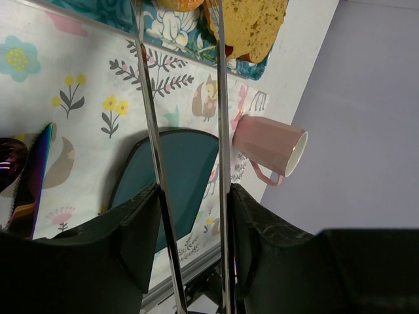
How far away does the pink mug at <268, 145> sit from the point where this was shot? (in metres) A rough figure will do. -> The estimated depth of the pink mug at <268, 145> from the camera is 0.41 m.
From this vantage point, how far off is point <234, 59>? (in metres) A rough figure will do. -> Point <234, 59> has a depth from the camera of 0.36 m.
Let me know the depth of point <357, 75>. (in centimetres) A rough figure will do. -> From where the picture was taken, point <357, 75> is about 69 cm away.
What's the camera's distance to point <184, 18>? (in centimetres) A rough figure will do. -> From the viewpoint of this photo, point <184, 18> is 25 cm away.
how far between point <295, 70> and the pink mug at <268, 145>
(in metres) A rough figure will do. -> Point <295, 70> and the pink mug at <268, 145> are 0.27 m apart.
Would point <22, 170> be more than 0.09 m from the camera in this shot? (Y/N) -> Y
